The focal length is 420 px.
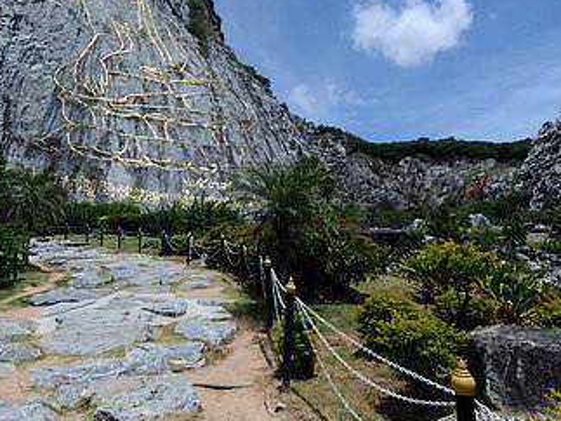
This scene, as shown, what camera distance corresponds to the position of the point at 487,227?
2943cm

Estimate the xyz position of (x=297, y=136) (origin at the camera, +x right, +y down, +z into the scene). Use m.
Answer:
(2.37, -11.17, 61.54)

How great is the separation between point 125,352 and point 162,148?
31.4 meters

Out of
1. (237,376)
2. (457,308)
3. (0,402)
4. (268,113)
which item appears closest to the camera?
(0,402)

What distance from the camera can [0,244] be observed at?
11.4 m

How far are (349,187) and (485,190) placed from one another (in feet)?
74.6

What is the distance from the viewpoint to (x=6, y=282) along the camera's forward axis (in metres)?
11.2

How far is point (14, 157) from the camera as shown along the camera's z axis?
102 feet

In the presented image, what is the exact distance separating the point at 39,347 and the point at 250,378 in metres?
3.57

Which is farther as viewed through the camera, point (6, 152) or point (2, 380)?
point (6, 152)

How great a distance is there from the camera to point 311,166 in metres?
9.27

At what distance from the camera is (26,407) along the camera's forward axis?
4598mm

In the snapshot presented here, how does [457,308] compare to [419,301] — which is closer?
[457,308]

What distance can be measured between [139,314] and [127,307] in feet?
2.46

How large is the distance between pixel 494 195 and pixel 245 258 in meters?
70.2

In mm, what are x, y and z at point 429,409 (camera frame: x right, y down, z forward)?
(1681, 2232, 5215)

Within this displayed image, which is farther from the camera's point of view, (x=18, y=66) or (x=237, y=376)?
(x=18, y=66)

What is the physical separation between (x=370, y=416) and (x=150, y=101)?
3771 centimetres

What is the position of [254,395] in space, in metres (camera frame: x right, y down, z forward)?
(-0.35, 2.27, 5.54)

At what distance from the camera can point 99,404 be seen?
16.3 feet

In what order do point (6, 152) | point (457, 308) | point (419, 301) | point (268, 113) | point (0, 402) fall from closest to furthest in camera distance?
point (0, 402) < point (457, 308) < point (419, 301) < point (6, 152) < point (268, 113)

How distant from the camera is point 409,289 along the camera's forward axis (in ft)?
39.6

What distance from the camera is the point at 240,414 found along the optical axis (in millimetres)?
5010
